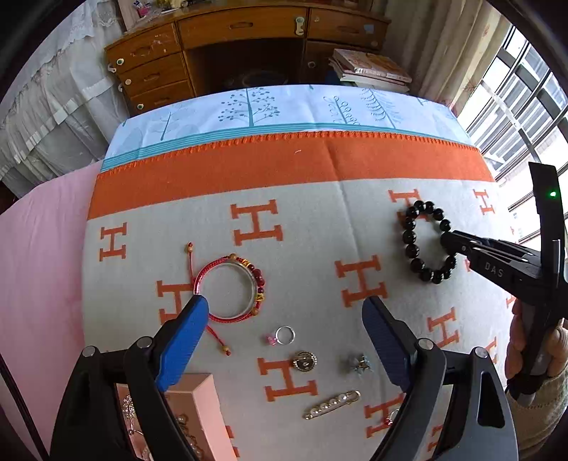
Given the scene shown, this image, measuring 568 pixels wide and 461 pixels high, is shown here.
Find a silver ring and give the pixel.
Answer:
(285, 335)

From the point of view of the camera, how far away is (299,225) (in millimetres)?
208

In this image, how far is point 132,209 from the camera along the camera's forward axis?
0.211 meters

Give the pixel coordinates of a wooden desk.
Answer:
(245,39)

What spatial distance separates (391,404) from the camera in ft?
0.498

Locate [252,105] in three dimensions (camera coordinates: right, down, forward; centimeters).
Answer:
(-4.3, -19.2, 26.7)

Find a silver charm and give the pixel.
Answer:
[360,364]

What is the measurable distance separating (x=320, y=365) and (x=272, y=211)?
0.151 meters

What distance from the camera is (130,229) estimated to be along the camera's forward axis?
0.203m

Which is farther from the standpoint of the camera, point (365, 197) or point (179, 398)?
point (365, 197)

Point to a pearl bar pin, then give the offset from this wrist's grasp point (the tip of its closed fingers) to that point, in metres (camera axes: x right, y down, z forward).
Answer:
[332, 404], offset (0.046, 0.115, 0.023)

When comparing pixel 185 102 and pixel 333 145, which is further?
pixel 185 102

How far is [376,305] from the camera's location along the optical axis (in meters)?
0.096

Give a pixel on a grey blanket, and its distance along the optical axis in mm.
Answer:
(320,227), 208 mm

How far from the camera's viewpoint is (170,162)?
0.231 m

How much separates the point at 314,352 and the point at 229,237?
13.1cm

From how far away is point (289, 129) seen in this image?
0.250 meters

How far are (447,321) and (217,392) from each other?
247 millimetres

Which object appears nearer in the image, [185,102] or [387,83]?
[185,102]

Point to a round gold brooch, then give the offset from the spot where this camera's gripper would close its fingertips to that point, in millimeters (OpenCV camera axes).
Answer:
(304, 361), offset (19, 69, 36)

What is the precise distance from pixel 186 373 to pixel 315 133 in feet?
0.977

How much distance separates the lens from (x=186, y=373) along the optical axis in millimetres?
162

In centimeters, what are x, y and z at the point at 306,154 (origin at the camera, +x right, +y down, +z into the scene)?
(2.7, -9.8, 23.6)
